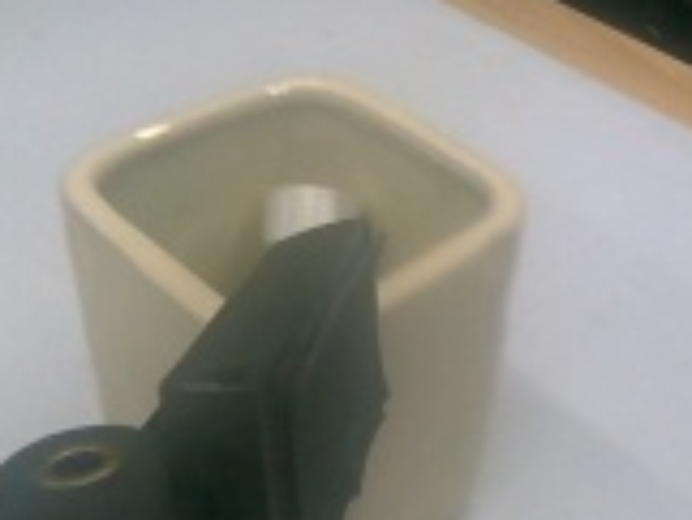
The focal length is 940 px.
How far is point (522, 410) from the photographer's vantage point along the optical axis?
302 millimetres

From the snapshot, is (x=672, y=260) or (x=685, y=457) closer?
(x=685, y=457)

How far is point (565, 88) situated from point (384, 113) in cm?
25.8

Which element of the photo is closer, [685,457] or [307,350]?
[307,350]

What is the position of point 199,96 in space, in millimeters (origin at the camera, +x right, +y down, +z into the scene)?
(-63, -74, 447)

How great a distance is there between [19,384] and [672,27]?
5.712ft

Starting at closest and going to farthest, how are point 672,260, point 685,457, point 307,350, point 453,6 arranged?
point 307,350 → point 685,457 → point 672,260 → point 453,6

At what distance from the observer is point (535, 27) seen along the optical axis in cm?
56.0

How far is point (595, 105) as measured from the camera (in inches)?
18.01

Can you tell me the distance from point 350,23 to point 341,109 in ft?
0.920

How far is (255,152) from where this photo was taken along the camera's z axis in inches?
9.70

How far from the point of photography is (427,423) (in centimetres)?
22.0

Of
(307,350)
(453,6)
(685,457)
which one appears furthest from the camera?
(453,6)

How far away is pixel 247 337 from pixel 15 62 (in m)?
0.419

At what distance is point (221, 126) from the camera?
0.236 meters

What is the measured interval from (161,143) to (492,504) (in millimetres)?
138

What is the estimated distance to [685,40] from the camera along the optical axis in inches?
71.60

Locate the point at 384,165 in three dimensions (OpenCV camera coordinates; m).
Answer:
(0.011, -0.024, 0.244)

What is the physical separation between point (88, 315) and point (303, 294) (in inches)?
5.67

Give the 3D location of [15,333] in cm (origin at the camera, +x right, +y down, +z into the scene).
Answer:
(-10.3, 2.4, 32.9)

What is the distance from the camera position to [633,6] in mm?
1645

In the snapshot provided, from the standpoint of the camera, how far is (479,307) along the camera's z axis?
207 mm

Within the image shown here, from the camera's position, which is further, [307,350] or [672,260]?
[672,260]
